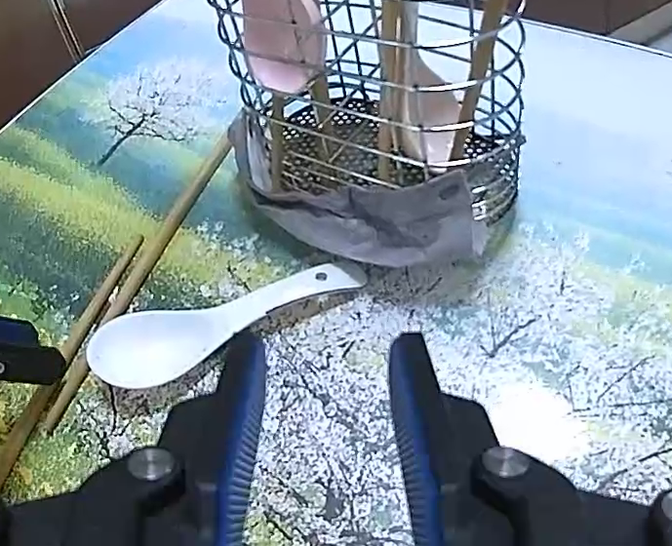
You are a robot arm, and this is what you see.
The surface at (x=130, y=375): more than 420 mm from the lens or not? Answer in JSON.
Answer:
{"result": false}
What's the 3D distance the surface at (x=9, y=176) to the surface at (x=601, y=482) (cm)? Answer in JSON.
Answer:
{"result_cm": 40.5}
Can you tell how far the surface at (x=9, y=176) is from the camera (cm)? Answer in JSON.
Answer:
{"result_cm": 37.8}
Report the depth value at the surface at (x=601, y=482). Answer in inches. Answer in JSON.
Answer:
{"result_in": 8.1}
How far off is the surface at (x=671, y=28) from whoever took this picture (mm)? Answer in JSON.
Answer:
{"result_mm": 1095}
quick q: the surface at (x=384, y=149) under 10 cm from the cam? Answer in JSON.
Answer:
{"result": false}
